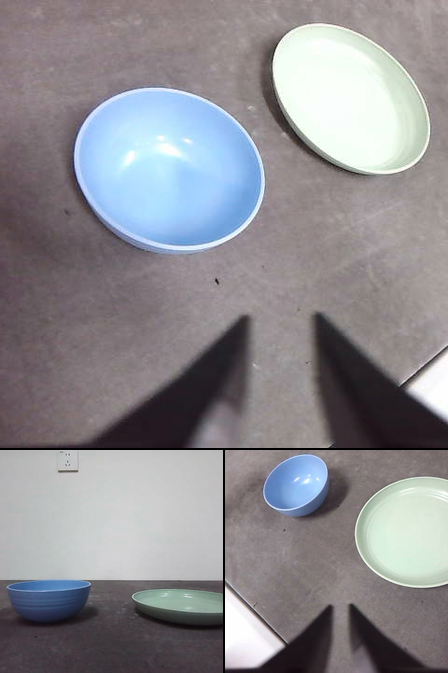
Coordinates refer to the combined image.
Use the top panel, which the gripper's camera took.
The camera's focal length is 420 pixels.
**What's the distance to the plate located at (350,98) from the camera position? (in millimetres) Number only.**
494

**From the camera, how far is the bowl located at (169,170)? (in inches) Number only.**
13.9

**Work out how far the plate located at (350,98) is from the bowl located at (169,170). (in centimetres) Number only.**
24.5

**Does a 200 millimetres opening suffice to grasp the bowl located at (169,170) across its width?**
Yes

